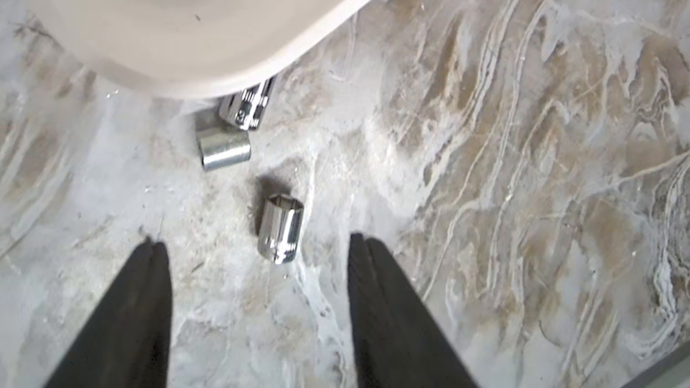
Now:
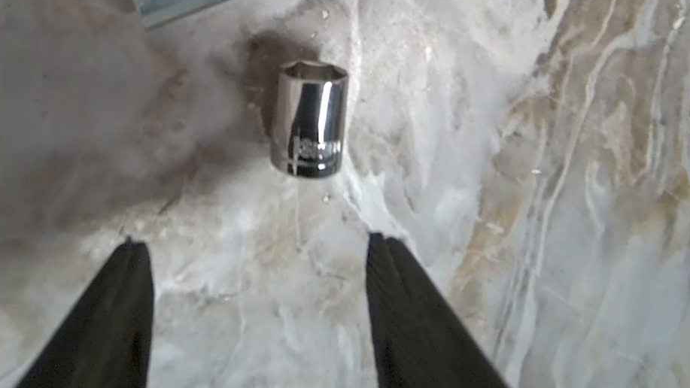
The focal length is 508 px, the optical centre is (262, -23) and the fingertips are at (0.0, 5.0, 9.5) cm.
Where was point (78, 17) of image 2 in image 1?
[169, 157]
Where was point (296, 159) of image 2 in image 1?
[270, 250]
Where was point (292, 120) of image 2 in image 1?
[270, 227]
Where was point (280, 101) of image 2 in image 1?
[265, 215]
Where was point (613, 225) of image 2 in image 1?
[463, 323]
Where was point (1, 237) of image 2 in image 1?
[108, 271]
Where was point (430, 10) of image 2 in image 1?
[355, 173]
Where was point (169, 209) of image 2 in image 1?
[197, 269]
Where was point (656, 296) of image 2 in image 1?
[493, 378]
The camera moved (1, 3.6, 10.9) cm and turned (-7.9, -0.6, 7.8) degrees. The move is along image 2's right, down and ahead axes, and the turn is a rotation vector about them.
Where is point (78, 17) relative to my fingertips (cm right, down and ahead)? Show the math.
In image 1: (169, 157)
Lens distortion: small
Corrected for the turn = (169, 157) rotated by (7.9, 0.6, -7.8) degrees = (198, 91)
Disparity in x = 198 − 78 = 120 px
Pixels from centre = 198 − 262 = -64 px
Depth = (focal length × move right − pixels from centre × move ahead) ÷ disparity = (508 × 1 − (-64) × 10.9) ÷ 120 = (508 − (-697.6)) ÷ 120 = 1205.6 ÷ 120 = 10.0 cm
Right of the camera = (x − centre x) × depth ÷ focal length = (78 − 262) × 10.0 ÷ 508 = -3.6 cm
Down from the camera = (y − centre y) × depth ÷ focal length = (17 − (-23)) × 10.0 ÷ 508 = 0.8 cm
Offset = (right, down, depth) − fingertips = (-3.6, 0.8, 10.0) − (0.0, 5.0, 9.5) = (-3.6, -4.2, 0.5) cm
Would the fingertips close on that exact spot? no
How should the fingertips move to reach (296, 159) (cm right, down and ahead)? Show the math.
In image 1: (270, 250)
Lens distortion: small, but non-square pixels can throw off triangulation
Depth by eye ≈ 11.1 cm
Right of the camera ≈ 0.8 cm
Down from the camera ≈ 3.7 cm
Offset = (right, down, depth) − fingertips = (0.8, 3.7, 11.1) − (0.0, 5.0, 9.5) = (0.8, -1.3, 1.6) cm
Would the fingertips close on that exact spot? no
